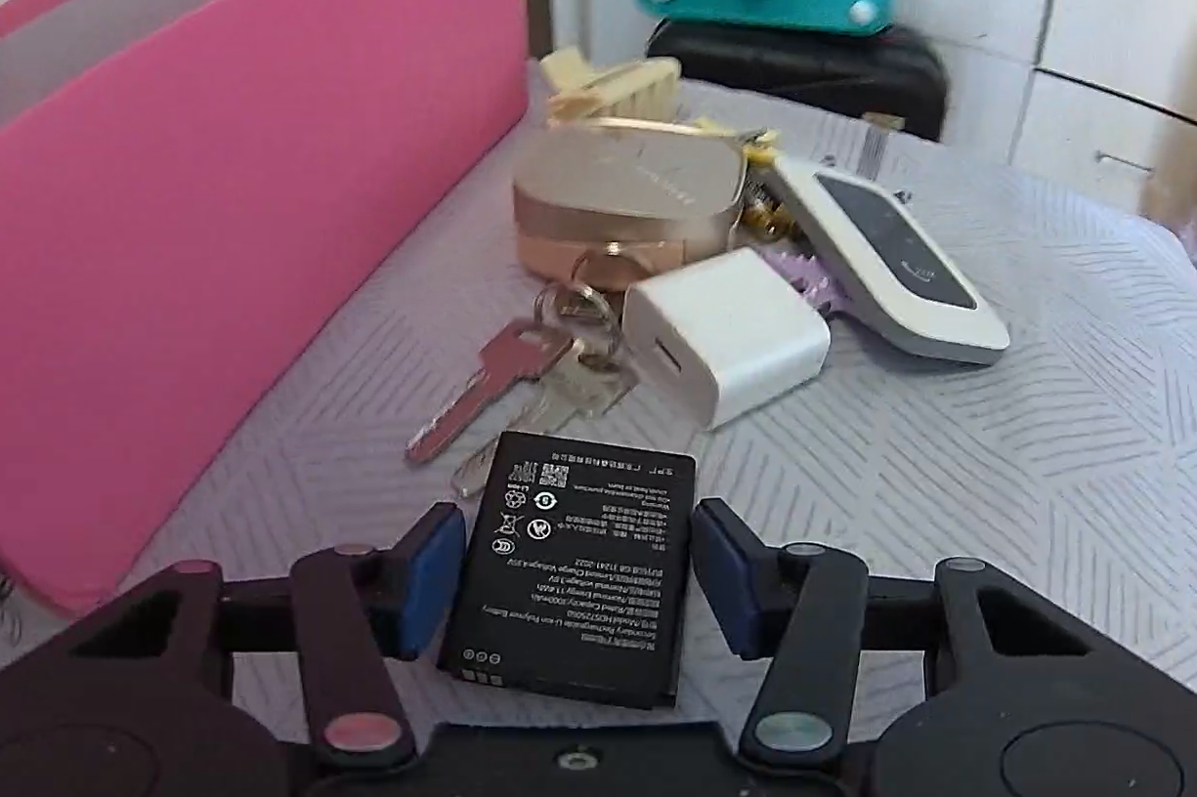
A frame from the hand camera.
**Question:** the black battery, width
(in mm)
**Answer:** The span of the black battery from edge to edge is 40mm.

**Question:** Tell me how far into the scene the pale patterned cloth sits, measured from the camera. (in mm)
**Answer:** The depth of the pale patterned cloth is 175mm.

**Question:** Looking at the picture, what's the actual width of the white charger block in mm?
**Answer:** Edge to edge, the white charger block spans 51mm.

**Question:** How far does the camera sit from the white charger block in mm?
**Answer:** Along the camera's viewing axis, the white charger block is 185mm out.

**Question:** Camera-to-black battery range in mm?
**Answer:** From where the picture was taken, the black battery is about 124mm away.

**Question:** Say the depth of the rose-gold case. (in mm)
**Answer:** The camera depth at the rose-gold case is 214mm.

